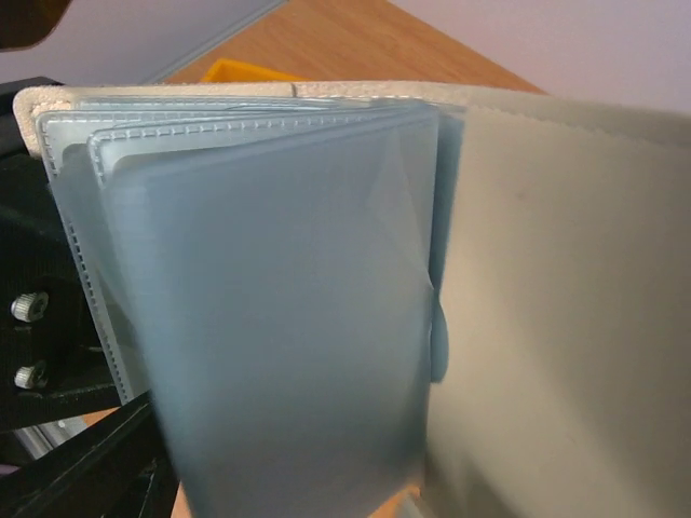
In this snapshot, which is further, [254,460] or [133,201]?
[254,460]

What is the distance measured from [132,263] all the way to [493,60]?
692 mm

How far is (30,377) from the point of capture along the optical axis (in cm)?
9.5

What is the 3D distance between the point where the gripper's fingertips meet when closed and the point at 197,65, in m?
0.644

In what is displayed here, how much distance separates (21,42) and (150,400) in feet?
0.248

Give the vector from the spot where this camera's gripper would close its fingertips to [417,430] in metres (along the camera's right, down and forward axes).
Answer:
(0.017, 0.008, 0.006)

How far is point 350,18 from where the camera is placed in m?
0.671

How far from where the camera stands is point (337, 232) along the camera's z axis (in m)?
0.076

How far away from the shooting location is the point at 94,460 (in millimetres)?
62

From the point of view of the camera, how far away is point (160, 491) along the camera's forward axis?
0.270 ft

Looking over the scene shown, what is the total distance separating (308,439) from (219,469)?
18 millimetres

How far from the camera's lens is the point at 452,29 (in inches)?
25.43

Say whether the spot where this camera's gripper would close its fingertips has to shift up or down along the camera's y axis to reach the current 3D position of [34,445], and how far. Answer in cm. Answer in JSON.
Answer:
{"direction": "down", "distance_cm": 14.3}

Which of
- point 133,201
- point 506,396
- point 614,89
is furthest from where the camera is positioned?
point 614,89

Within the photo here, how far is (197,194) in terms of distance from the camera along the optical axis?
6.3cm

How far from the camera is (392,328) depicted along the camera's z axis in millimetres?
88

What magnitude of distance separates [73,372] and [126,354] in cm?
2.1

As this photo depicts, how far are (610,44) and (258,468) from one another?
624 mm

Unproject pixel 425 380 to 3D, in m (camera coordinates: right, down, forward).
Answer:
(0.019, 0.028, 0.097)

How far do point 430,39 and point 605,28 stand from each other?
243mm

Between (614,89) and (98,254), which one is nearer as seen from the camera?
(98,254)

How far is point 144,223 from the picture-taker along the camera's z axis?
62mm

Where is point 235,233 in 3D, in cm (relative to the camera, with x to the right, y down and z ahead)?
(-1.7, -0.4, 6.8)

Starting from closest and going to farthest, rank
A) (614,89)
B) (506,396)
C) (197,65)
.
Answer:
(506,396) < (614,89) < (197,65)

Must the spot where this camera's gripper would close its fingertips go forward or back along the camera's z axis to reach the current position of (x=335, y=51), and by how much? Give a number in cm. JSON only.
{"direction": "forward", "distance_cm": 54.3}

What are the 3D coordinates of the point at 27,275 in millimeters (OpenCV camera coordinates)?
(-60, 4, 80)

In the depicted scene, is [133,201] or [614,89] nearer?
[133,201]
